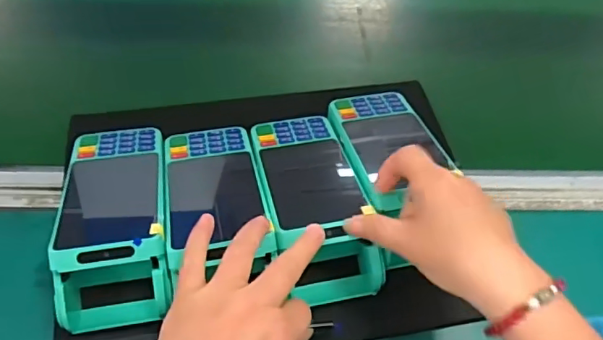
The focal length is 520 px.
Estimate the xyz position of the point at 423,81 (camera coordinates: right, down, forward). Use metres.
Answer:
(0.216, -0.157, 0.921)

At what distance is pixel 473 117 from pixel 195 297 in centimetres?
70.4

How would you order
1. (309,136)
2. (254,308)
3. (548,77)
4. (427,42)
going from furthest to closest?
(427,42) > (548,77) > (309,136) > (254,308)

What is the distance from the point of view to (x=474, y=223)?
31.6 cm

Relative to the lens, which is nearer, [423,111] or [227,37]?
[423,111]

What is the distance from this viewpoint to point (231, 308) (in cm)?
30.2

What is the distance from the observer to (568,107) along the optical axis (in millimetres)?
829

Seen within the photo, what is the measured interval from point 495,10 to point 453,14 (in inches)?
2.66

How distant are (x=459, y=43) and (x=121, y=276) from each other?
0.685 meters

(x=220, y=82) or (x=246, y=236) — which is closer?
(x=246, y=236)

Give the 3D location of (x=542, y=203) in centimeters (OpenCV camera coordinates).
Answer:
(22.2, 3.1, 47.7)

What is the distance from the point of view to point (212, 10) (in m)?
0.929

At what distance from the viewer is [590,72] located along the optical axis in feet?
2.697

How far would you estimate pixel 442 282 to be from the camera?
317 mm

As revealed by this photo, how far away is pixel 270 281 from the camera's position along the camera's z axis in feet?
1.053

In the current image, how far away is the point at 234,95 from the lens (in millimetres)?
1002

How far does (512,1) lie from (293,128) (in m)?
0.518

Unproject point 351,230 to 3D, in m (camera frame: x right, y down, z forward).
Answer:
(0.035, 0.043, 0.371)

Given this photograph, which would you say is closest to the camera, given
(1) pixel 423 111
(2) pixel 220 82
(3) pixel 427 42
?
(1) pixel 423 111

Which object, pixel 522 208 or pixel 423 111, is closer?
pixel 522 208

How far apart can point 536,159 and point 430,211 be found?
58.9 centimetres

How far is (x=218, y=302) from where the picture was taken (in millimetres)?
306

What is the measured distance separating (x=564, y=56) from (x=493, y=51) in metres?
0.105
